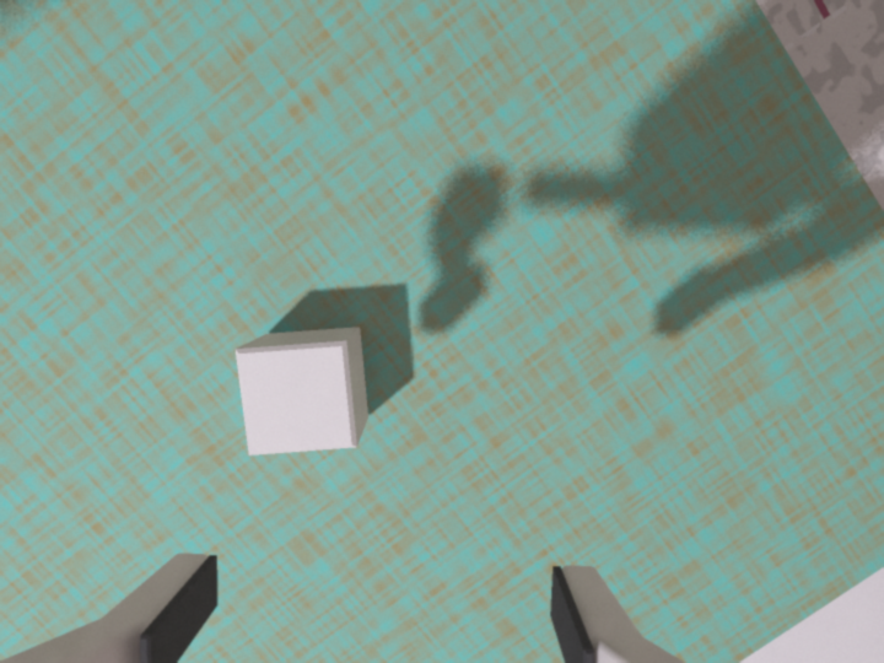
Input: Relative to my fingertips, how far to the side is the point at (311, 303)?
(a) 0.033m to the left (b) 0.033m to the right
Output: a
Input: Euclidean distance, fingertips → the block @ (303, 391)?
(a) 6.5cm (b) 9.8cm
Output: a
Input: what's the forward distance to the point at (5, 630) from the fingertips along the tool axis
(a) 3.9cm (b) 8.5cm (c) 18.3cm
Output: b
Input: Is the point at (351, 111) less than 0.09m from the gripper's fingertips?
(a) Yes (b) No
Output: b
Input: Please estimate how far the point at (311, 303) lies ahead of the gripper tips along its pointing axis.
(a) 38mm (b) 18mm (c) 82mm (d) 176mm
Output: c
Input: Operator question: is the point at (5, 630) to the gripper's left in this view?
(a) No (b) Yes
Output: b
